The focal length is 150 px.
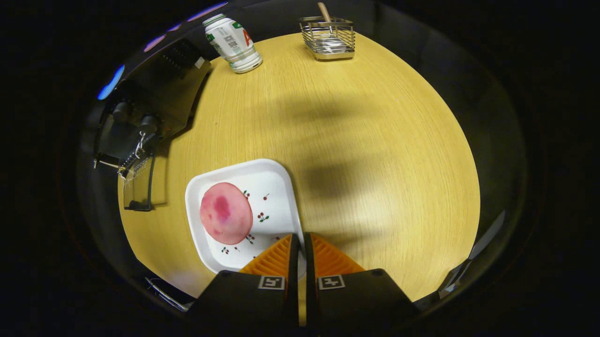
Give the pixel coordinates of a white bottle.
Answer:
(233,43)

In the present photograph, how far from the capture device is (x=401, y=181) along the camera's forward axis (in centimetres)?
14.8

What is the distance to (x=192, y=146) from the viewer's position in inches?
8.06

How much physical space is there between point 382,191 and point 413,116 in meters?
0.128

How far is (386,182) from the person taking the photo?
15.1 centimetres

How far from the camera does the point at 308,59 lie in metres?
0.197

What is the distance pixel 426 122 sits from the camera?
15.0 cm

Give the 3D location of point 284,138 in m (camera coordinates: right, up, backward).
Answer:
(-0.024, 0.049, -0.178)

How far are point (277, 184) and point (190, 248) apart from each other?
215mm

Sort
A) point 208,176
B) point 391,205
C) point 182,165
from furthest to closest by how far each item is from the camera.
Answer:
point 182,165, point 208,176, point 391,205

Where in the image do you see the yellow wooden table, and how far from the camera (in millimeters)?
(375, 140), 160 millimeters

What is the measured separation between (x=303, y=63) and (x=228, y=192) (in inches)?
10.35

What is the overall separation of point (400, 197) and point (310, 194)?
0.338 ft

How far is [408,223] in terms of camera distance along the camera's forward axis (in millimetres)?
140

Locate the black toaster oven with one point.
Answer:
(140,108)

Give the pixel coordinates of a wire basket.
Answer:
(328,38)

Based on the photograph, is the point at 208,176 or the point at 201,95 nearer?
the point at 208,176

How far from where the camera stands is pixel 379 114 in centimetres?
16.3

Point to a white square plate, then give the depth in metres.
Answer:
(269,187), 0.170 metres

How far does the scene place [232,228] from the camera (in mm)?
166

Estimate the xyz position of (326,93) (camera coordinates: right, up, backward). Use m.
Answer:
(0.031, 0.126, -0.179)

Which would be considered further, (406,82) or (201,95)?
(201,95)
